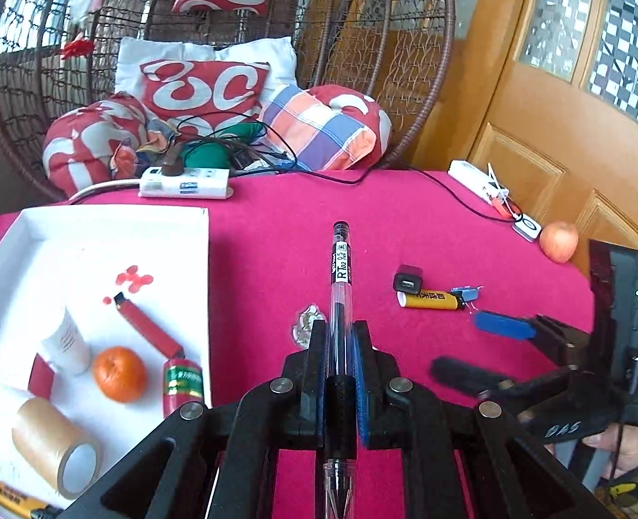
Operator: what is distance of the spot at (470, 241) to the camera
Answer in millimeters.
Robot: Looking through the camera, the spot at (470, 241) is about 424 mm away.
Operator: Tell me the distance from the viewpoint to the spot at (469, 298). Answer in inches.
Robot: Measured from the camera, the spot at (469, 298) is 12.2 in away.
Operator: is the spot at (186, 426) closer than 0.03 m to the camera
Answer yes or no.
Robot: no
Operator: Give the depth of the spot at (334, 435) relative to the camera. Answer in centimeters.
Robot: The spot at (334, 435) lies at roughly 7.7 cm from the camera.
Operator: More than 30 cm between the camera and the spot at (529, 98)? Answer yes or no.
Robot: yes
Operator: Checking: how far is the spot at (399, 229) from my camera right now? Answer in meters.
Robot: Seen from the camera, the spot at (399, 229) lies at a depth of 0.404 m.
